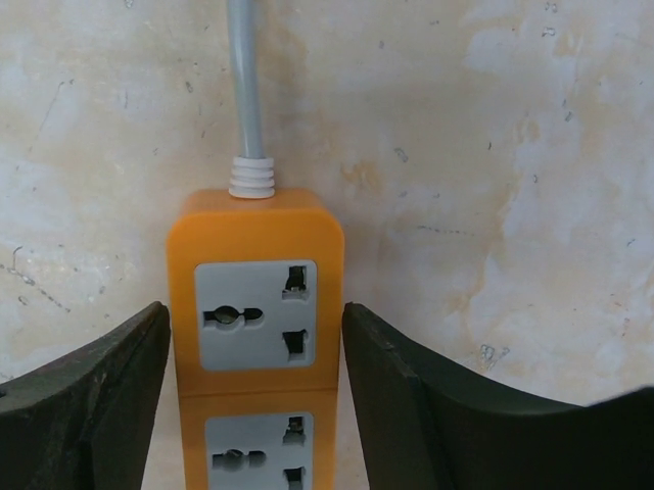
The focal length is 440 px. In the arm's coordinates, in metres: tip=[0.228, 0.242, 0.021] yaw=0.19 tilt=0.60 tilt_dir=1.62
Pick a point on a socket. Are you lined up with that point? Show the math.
Socket: pixel (255, 295)
Where the gripper would land, going straight down: (258, 308)
Error right in the image ≈ -0.002 m
Error up in the image ≈ 0.014 m
Image right, in the arm's axes = (cos(yaw), sin(yaw)) = (cos(0.19), sin(0.19)) = (0.982, 0.189)
Image up, in the arm's axes = (-sin(yaw), cos(yaw)) = (-0.189, 0.982)
Move = error right × image right + error up × image up = -0.002 × (0.982, 0.189) + 0.014 × (-0.189, 0.982) = (-0.005, 0.013) m
New position = tip + move = (0.228, 0.242) + (-0.005, 0.013) = (0.223, 0.255) m
Distance to move = √((-0.005)² + 0.013²) = 0.014 m
Lined up (within 0.02 m)? 0.014 < 0.02, so yes
